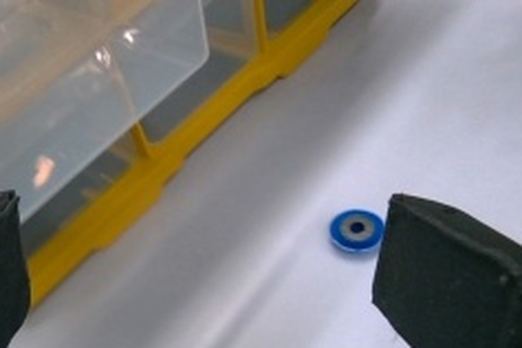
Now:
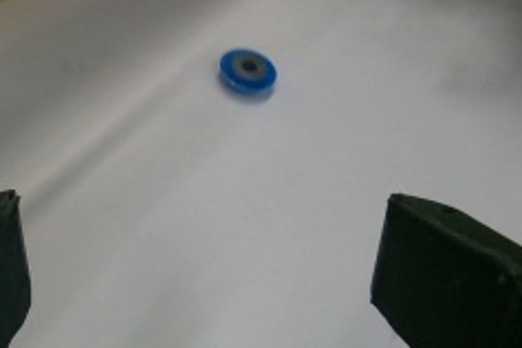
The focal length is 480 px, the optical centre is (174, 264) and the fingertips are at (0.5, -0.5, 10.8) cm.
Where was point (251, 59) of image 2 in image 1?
[359, 219]
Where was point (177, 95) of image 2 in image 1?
[293, 268]
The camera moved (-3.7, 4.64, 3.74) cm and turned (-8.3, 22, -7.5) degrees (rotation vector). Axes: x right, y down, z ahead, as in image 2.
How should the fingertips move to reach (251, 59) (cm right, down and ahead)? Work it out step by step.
Match in image 1: (359, 219)
Lens distortion: small
Without the rotation = (359, 219) rotated by (8.3, -22, 7.5) degrees = (177, 164)
Disparity in y = 164 − 59 = 105 px
Pixels from centre = 164 − 264 = -100 px
Depth = (focal length × move down − pixels from centre × move ahead) / disparity = (480 × 4.64 − (-100) × 3.74) / 105 = (2227.2 − (-374)) / 105 = 2601.2 / 105 = 24.8 cm
Right of the camera = (x − centre x) × depth / focal length = (251 − 174) × 24.8 / 480 = 4.0 cm
Down from the camera = (y − centre y) × depth / focal length = (59 − 264) × 24.8 / 480 = -10.6 cm
From the fingertips = (right, down, depth) − fingertips = (4.0, -10.6, 24.8) − (0.5, -0.5, 10.8) = (3.5, -10.1, 14.0) cm
If I closed now, would that point be between the fingertips? no
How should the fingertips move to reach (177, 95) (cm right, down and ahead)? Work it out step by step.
Match in image 1: (293, 268)
Lens distortion: small
Without the rotation = (293, 268) rotated by (8.3, -22, 7.5) degrees = (109, 201)
Disparity in y = 201 − 95 = 106 px
Pixels from centre = 201 − 264 = -63 px
Depth = (focal length × move down − pixels from centre × move ahead) / disparity = (480 × 4.64 − (-63) × 3.74) / 106 = (2227.2 − (-235.62)) / 106 = 2462.82 / 106 = 23.2 cm
Right of the camera = (x − centre x) × depth / focal length = (177 − 174) × 23.2 / 480 = 0.1 cm
Down from the camera = (y − centre y) × depth / focal length = (95 − 264) × 23.2 / 480 = -8.2 cm
From the fingertips = (right, down, depth) − fingertips = (0.1, -8.2, 23.2) − (0.5, -0.5, 10.8) = (-0.4, -7.7, 12.4) cm
If I closed now, would that point be between the fingertips? no
